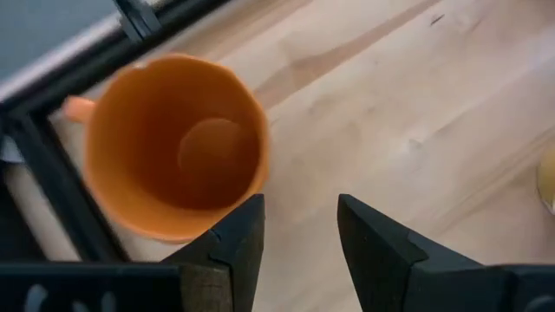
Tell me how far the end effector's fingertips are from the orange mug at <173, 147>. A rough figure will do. The orange mug at <173, 147> is located 0.14 m from the end effector's fingertips.
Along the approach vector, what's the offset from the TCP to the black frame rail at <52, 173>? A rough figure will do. Counting only the direction the gripper points, the black frame rail at <52, 173> is ahead of the jaw tips by 0.10 m.
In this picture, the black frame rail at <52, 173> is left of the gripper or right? Relative to the gripper, the black frame rail at <52, 173> is on the left.
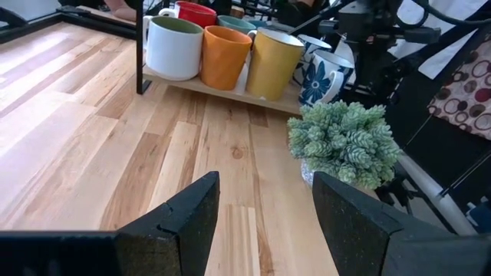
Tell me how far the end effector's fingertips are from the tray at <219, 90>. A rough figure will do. The tray at <219, 90> is located 0.40 m from the end effector's fingertips.
